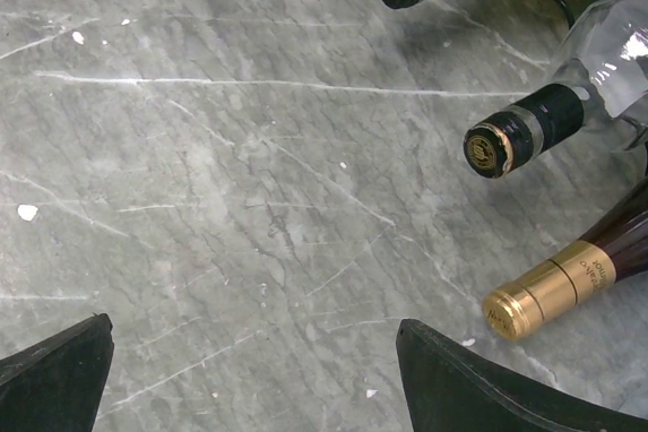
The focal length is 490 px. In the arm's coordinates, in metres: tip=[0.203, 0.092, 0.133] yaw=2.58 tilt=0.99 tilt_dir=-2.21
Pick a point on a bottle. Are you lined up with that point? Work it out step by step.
Bottle: pixel (646, 59)
Going straight down, the gripper lands at: (235, 328)
Gap right in the picture: about 0.197 m
Gap up in the picture: about 0.131 m
Picture right, in the arm's axes = (cos(yaw), sin(yaw)) = (cos(2.58), sin(2.58)) = (-0.846, 0.533)
Picture up, in the arm's axes = (-sin(yaw), cos(yaw)) = (-0.533, -0.846)
Move = gap right * picture right + gap up * picture up = 0.197 * (-0.846, 0.533) + 0.131 * (-0.533, -0.846) = (-0.236, -0.006) m
Target = tip + move = (0.203, 0.092) + (-0.236, -0.006) = (-0.033, 0.086) m
Distance to move = sqrt((-0.236)^2 + (-0.006)^2) = 0.236 m
Lined up (within 0.02 m)? 0.236 >= 0.02, so no
